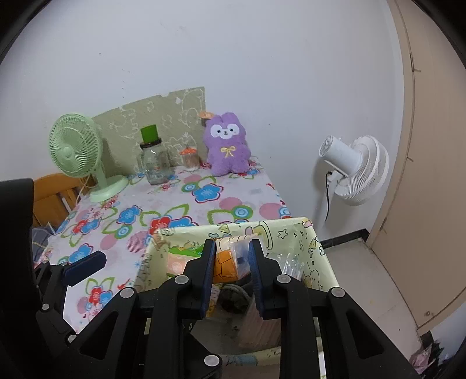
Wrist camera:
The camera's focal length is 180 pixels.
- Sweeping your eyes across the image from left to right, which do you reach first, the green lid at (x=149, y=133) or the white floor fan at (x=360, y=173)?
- The green lid.
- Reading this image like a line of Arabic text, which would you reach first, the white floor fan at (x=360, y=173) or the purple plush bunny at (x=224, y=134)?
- The white floor fan.
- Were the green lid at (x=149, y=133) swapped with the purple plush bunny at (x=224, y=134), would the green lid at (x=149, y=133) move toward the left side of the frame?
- No.
